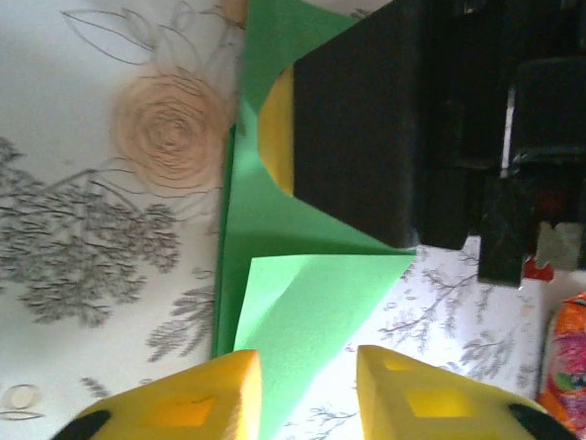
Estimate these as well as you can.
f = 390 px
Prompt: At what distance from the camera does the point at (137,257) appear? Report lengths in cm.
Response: 12.6 cm

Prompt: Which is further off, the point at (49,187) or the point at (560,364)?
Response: the point at (560,364)

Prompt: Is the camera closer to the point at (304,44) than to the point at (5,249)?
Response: nope

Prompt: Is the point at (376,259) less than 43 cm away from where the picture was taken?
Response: yep

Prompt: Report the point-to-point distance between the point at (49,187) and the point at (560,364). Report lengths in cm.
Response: 31.3 cm

